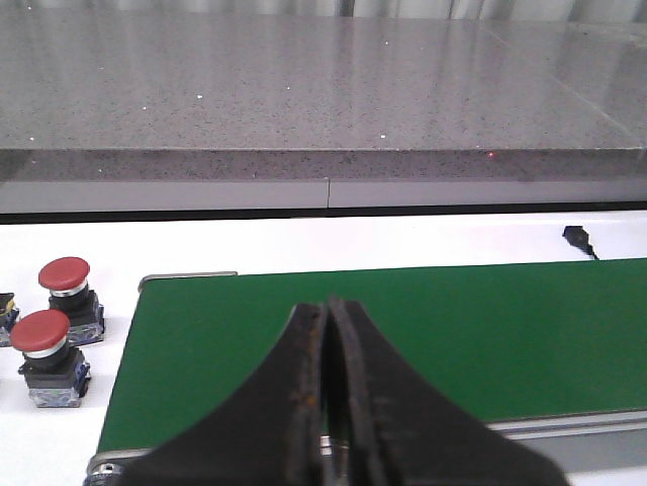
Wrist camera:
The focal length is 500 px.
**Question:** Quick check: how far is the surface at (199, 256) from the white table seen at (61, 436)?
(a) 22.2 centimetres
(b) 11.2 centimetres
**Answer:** (a) 22.2 centimetres

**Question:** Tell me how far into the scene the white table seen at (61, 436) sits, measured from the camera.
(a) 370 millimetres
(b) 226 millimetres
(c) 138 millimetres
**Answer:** (a) 370 millimetres

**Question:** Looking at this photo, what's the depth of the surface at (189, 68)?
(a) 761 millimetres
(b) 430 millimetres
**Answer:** (a) 761 millimetres

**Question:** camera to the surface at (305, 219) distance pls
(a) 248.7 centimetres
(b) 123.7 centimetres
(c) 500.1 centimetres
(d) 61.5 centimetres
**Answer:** (d) 61.5 centimetres

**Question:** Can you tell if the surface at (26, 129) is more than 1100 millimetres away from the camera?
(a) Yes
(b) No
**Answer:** (b) No

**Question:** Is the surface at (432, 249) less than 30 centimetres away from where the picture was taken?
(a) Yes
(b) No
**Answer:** (b) No

